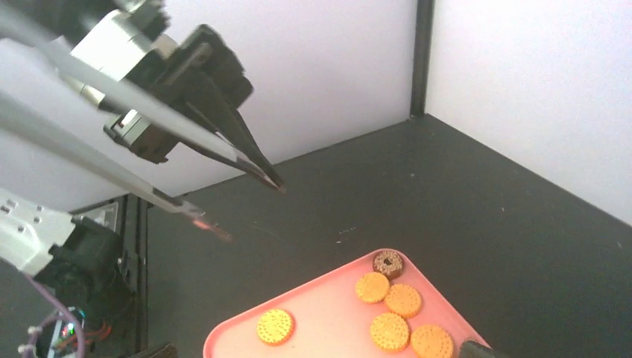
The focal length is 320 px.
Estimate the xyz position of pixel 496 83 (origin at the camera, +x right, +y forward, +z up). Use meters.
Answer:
(0.380, 0.660, 0.199)

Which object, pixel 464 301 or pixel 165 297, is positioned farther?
pixel 165 297

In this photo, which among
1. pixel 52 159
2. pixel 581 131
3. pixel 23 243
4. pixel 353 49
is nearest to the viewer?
pixel 23 243

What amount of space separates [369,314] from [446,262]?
145 mm

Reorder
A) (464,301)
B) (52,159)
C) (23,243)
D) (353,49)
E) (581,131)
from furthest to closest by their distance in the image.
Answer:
(353,49) → (52,159) → (581,131) → (464,301) → (23,243)

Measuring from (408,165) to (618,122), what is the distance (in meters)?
0.332

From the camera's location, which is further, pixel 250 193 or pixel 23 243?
pixel 250 193

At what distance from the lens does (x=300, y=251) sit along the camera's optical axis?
528mm

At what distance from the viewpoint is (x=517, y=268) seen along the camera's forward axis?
0.454m

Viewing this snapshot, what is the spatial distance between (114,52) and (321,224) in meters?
0.459

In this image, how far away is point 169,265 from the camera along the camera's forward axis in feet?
1.767

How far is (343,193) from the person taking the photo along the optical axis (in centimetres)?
63.5

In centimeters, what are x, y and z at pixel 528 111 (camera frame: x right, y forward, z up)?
(41.5, 61.5, 13.2)

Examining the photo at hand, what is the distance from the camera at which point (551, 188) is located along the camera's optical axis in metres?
0.573

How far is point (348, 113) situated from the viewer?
843 mm

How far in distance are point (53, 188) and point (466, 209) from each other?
0.809m

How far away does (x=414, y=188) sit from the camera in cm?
62.0

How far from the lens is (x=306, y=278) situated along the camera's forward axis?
1.592 ft

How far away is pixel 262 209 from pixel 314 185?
0.117 m

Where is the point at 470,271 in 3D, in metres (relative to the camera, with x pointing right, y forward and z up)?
(0.227, 0.459, -0.131)

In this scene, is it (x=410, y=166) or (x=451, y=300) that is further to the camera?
(x=410, y=166)

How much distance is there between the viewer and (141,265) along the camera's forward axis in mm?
541

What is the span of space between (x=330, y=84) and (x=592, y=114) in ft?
1.648
